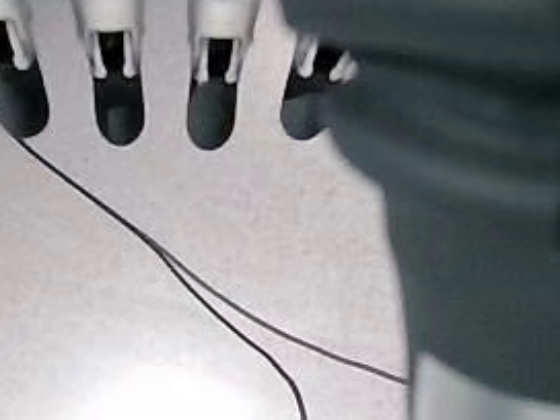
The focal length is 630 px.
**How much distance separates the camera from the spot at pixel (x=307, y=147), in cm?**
Roughly 69.1 centimeters

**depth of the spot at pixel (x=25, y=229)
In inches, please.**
Roughly 27.5 inches

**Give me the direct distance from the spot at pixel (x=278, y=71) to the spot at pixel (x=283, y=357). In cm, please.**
Roughly 30.9 centimeters

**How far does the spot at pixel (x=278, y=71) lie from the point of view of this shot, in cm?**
Roughly 73.3 centimeters

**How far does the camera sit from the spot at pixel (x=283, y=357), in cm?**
Roughly 60.6 centimeters

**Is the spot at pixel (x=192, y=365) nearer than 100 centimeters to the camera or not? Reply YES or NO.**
YES

